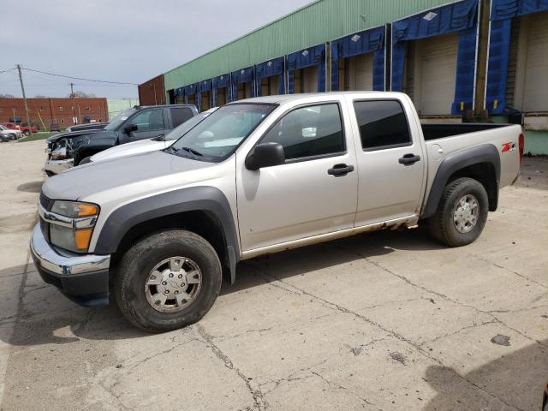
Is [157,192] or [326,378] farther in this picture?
[157,192]

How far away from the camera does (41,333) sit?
3.66 meters

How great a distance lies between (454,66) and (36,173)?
14.1 m

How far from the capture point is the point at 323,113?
14.1 feet

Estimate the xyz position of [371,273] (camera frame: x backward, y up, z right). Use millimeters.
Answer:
(-4605, -693, 989)

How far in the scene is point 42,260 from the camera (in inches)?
135

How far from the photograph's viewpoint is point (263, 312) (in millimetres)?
3873

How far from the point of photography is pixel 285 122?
4.10 metres

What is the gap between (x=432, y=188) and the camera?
4.89 metres

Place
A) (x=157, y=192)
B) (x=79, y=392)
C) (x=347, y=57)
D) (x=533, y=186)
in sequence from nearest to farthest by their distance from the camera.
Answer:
(x=79, y=392), (x=157, y=192), (x=533, y=186), (x=347, y=57)

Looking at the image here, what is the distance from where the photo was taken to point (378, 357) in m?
3.12

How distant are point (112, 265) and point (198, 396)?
4.51 feet

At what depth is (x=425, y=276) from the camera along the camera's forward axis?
446cm

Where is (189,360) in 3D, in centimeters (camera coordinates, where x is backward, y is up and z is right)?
(-319, -109, -59)

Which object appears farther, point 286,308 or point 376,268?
point 376,268

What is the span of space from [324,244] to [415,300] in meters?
1.76

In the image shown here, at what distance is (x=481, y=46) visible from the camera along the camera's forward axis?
43.0 ft

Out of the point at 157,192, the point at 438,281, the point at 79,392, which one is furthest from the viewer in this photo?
the point at 438,281

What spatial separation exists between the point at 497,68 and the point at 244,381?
12697 mm

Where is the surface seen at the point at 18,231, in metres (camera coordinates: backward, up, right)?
(-7.05, -0.41, -3.98)

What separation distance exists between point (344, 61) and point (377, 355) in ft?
61.6

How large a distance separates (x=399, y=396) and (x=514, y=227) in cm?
422

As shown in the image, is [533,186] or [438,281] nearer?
[438,281]
